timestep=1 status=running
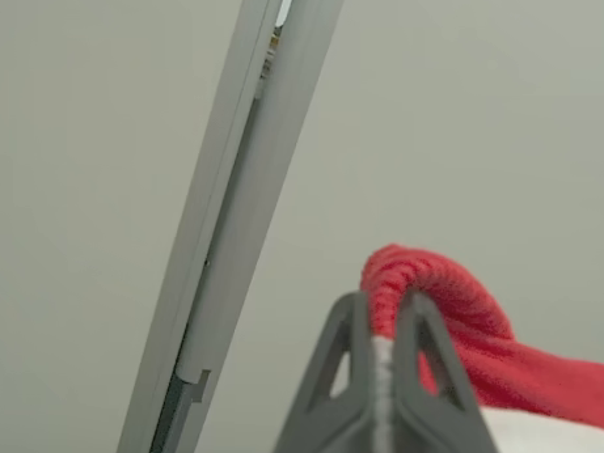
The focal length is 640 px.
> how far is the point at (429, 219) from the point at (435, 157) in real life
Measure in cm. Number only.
5.9
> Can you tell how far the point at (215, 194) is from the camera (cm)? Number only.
51.9
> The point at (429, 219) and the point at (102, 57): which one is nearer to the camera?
point at (102, 57)
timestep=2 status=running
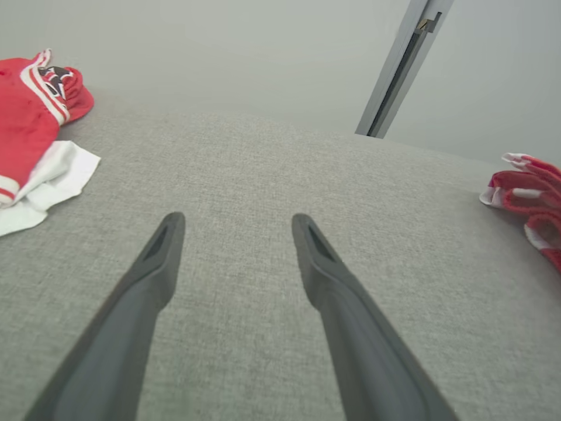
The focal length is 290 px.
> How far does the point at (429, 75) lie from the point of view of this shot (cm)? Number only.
59.0
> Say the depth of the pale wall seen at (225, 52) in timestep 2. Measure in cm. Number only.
54.8
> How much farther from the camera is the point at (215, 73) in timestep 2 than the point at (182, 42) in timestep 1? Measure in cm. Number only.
9.9
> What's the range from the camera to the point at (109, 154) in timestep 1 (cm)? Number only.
47.9
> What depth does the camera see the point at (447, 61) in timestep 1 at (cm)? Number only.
55.4
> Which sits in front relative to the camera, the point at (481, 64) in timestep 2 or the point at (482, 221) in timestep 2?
point at (482, 221) in timestep 2
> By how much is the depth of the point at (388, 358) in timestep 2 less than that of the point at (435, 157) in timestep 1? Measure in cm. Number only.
51.7
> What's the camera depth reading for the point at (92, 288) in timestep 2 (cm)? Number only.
12.7
